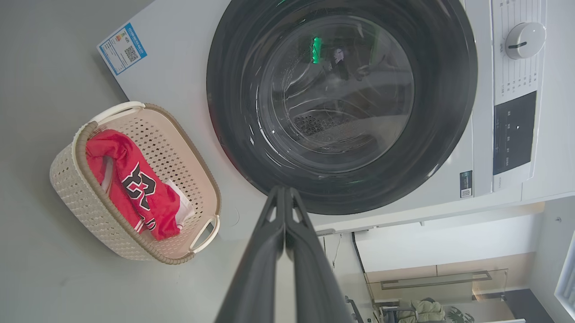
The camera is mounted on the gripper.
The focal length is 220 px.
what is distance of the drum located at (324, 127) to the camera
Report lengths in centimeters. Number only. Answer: 48.0
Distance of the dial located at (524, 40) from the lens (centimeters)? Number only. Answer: 30.8
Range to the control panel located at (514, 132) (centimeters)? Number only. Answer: 37.7
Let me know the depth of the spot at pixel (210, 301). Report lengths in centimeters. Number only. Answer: 59.7
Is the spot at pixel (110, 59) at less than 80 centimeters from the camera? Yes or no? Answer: Yes.
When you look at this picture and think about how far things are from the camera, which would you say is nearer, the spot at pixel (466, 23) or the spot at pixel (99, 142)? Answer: spot at pixel (466, 23)
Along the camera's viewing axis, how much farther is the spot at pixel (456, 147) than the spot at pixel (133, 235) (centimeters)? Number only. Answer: 7.3
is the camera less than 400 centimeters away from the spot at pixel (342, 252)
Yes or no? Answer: Yes.
